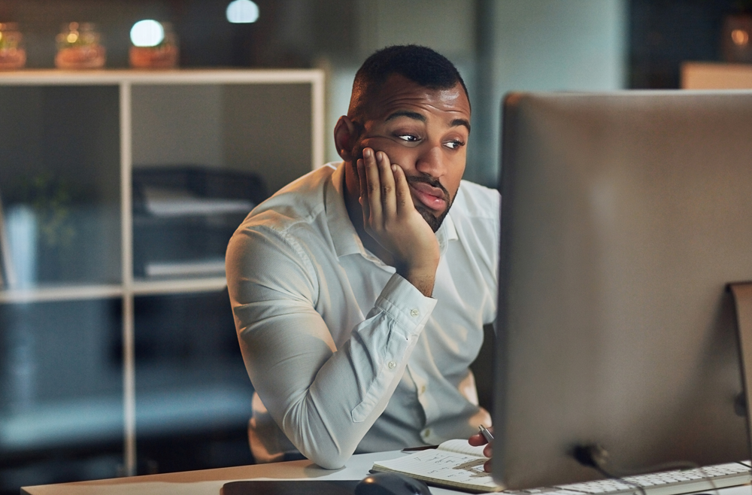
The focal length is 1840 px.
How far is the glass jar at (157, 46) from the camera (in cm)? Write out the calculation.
Endpoints: (129, 50), (178, 50)
Actual size ≈ 8.3 cm
Size in pixels = 178 - 129 = 49 px
Distance from the camera = focal length * actual size / size in pixels = 1840 * 8.3 / 49 = 311.7 cm
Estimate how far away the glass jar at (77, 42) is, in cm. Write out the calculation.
Endpoints: (56, 47), (104, 47)
Actual size ≈ 8.0 cm
Size in pixels = 104 - 56 = 48 px
Distance from the camera = focal length * actual size / size in pixels = 1840 * 8.0 / 48 = 306.7 cm
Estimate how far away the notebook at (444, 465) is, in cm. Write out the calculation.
Endpoints: (372, 464), (502, 489)
Actual size ≈ 15.9 cm
Size in pixels = sqrt((502 - 372)^2 + (489 - 464)^2) = 132 px
Distance from the camera = focal length * actual size / size in pixels = 1840 * 15.9 / 132 = 221.6 cm
